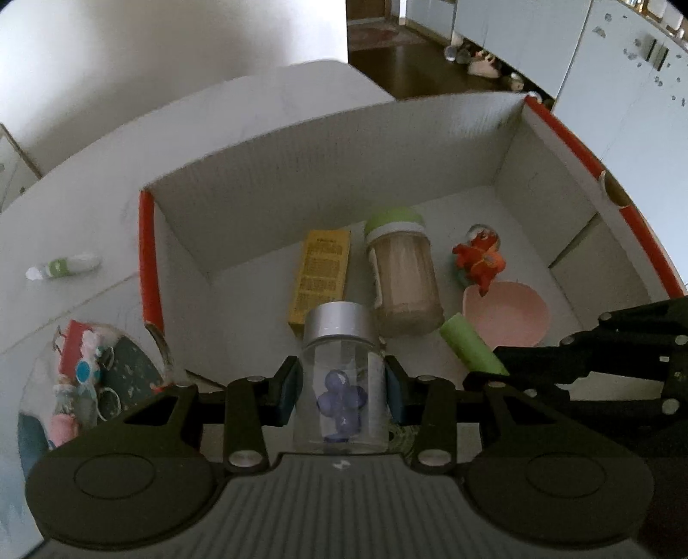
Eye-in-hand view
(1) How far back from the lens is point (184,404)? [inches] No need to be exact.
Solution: 3 in
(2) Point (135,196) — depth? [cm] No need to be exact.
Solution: 29 cm
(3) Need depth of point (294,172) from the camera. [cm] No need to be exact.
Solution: 19 cm
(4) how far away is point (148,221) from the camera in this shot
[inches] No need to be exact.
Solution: 6 in
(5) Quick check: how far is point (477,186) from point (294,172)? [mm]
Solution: 174 mm
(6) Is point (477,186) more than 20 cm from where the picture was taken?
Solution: yep
